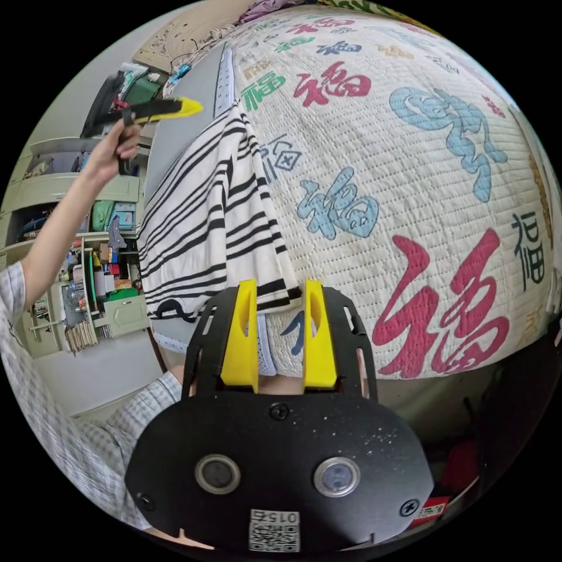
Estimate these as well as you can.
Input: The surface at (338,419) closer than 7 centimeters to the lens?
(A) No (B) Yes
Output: (B) Yes
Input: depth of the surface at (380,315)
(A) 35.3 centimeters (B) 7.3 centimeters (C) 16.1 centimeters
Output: (C) 16.1 centimeters
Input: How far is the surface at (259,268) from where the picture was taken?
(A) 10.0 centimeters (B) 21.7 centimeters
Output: (B) 21.7 centimeters
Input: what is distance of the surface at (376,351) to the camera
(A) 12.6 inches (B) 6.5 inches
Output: (B) 6.5 inches
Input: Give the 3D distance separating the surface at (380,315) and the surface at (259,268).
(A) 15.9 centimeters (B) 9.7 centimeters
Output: (A) 15.9 centimeters
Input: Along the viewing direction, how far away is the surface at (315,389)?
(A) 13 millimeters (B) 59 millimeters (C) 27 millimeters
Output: (B) 59 millimeters
